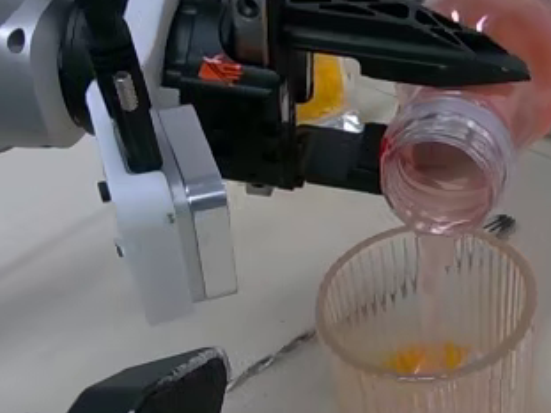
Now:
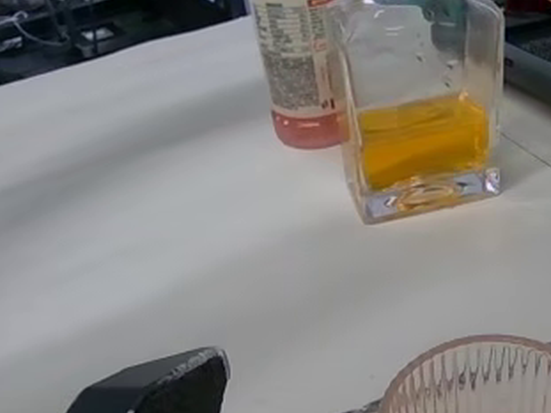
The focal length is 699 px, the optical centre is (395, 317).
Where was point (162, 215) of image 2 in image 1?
[21, 216]
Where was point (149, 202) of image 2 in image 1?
[4, 207]
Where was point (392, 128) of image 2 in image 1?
hidden
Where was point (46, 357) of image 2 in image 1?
out of view
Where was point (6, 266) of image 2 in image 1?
out of view
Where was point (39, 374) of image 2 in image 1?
out of view
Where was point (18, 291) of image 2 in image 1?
out of view
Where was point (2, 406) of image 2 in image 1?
out of view
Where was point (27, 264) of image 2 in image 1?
out of view
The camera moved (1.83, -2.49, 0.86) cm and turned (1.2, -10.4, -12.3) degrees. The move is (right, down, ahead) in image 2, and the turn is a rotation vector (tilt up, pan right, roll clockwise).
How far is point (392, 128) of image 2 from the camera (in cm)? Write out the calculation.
Same point in image 1: hidden, so can't triangulate
Depth ≈ 39.1 cm
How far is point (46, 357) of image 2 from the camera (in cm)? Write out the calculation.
Same point in image 1: out of view, so can't triangulate
Depth ≈ 35.1 cm
